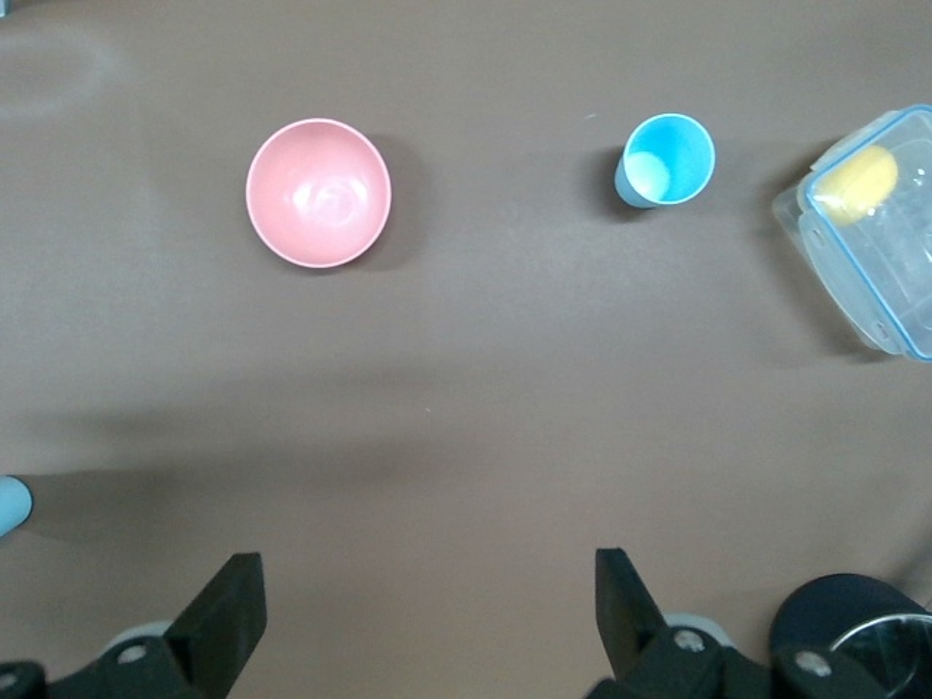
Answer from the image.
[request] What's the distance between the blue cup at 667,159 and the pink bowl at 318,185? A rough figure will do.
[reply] Approximately 34 cm.
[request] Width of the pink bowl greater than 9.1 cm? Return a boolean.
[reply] True
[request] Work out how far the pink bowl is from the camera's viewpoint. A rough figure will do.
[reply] Approximately 55 cm.
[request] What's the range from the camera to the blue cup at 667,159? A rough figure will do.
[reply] Approximately 54 cm.
